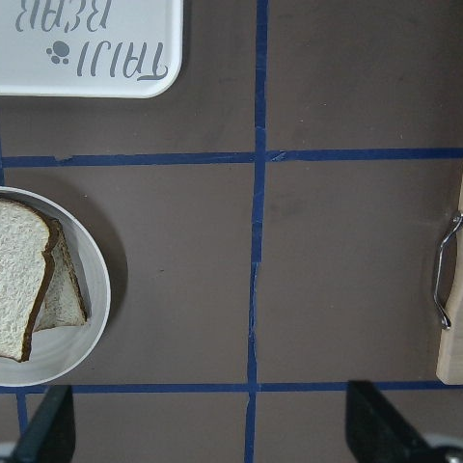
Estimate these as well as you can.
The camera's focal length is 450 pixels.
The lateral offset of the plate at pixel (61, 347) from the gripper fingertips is 12.6 centimeters to the left.
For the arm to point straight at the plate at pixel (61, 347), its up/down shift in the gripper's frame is 9.0 centimeters down.
